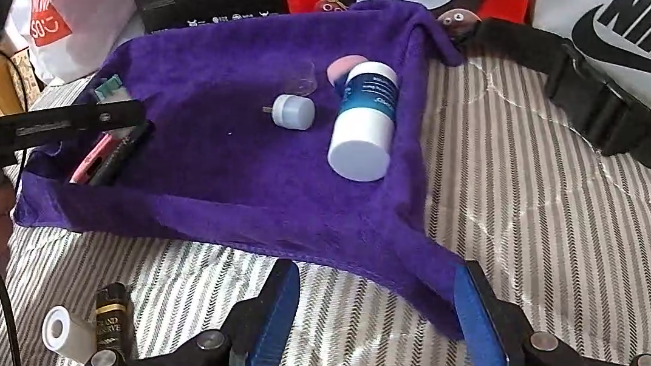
Q1. Which way must the white roll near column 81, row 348 move to reach the bottle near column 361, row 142, left or right?
1: left 2: right
A1. 2

Q2. Moving the white roll toward the bottle: up or down, as seen in the picture?
1: up 2: down
A2. 1

Q3. I'm curious, is the bottle wider than 1 cm?
1: No 2: Yes
A3. 2

